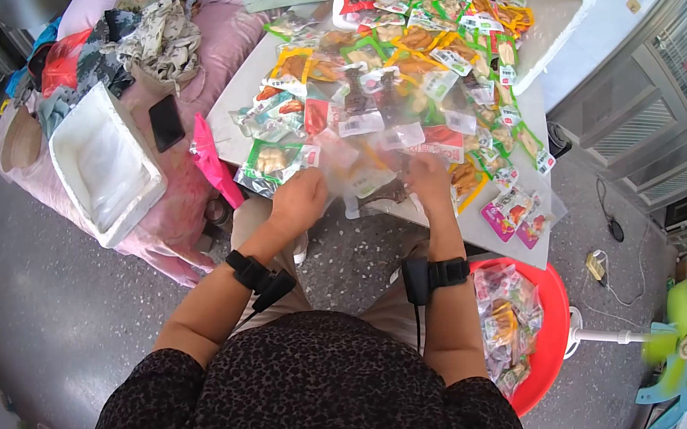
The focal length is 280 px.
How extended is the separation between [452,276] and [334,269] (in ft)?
1.939

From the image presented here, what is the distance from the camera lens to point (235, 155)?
1.593ft

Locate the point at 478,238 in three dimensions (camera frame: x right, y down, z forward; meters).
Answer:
(0.259, 0.045, 0.482)

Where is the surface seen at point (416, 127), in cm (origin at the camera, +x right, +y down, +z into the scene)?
(13.0, -15.6, 46.6)

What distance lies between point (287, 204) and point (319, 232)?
57.9 centimetres

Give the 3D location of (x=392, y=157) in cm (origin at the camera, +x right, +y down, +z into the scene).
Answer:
(8.7, -10.4, 48.5)

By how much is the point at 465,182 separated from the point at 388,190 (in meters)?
0.167

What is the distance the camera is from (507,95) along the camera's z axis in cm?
55.6

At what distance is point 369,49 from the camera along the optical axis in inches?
19.90

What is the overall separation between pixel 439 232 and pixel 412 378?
0.208 meters

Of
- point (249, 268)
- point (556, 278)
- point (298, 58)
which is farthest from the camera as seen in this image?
point (556, 278)

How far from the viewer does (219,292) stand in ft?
0.983

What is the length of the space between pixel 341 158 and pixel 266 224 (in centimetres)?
17.9

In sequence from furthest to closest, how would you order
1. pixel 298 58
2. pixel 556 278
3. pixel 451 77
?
1. pixel 556 278
2. pixel 298 58
3. pixel 451 77

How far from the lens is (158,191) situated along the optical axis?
46.6 centimetres

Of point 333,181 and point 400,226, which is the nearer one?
point 333,181

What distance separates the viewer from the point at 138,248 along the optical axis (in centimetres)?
48.6

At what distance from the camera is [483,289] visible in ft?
2.659

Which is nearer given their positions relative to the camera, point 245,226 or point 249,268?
point 249,268

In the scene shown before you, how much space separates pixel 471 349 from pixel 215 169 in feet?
1.713

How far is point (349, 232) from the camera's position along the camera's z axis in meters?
0.947

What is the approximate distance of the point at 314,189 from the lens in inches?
14.75
